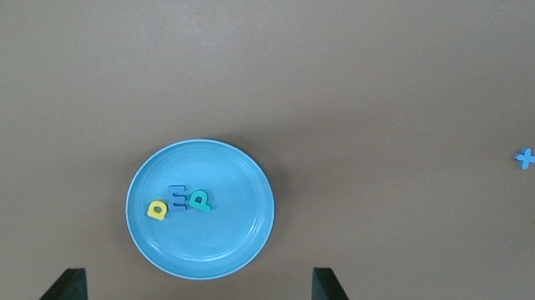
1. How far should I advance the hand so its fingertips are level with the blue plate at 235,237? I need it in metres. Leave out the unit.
0.360
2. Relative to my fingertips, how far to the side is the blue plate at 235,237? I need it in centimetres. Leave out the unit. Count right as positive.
2.5
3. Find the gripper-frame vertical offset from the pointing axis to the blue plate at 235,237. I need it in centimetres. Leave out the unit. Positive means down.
11.7
